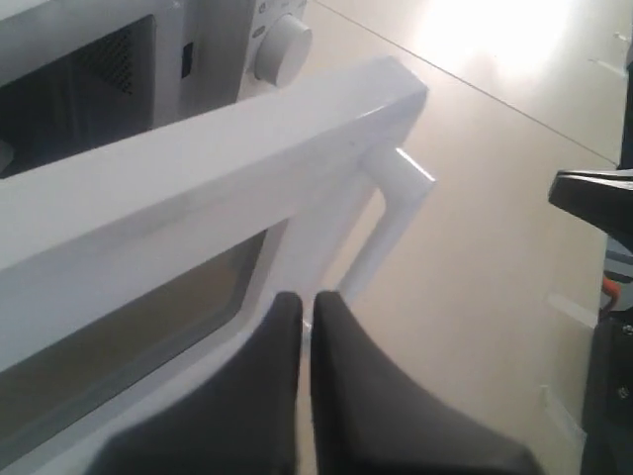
(1) please estimate depth for the spot at pixel (420, 296)
Solution: 469mm
(2) how far away is the spot at pixel (359, 231) from the spot at pixel (384, 283)
Solution: 61mm
(3) Please report the distance between the lens and the spot at pixel (592, 289).
Solution: 531mm
(4) In the actual world, the spot at pixel (592, 289) is how far from the spot at pixel (367, 53)?
Solution: 420mm
(5) The spot at pixel (595, 349) or the spot at pixel (197, 394), farther from camera?
Solution: the spot at pixel (595, 349)
